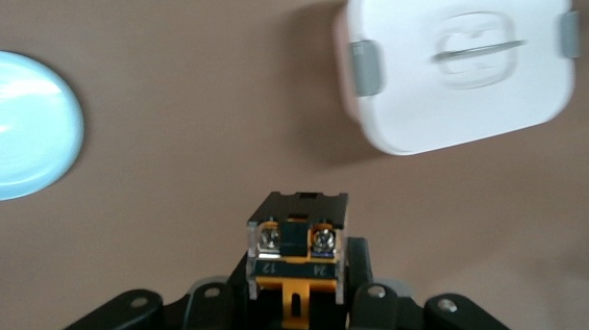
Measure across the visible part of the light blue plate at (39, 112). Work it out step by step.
Actual span: about 16.2 cm
Edges: (39, 64), (39, 189)
Span in pixels = 189 - 64 = 125 px
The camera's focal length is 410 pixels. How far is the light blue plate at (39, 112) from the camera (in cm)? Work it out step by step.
Distance = focal length * actual span / span in pixels = 410 * 16.2 / 125 = 53.1 cm
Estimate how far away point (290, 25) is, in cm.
60.0
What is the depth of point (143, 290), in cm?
11.4
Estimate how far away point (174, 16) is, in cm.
55.2
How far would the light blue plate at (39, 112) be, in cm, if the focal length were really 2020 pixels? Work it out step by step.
Distance = focal length * actual span / span in pixels = 2020 * 16.2 / 125 = 261.8 cm
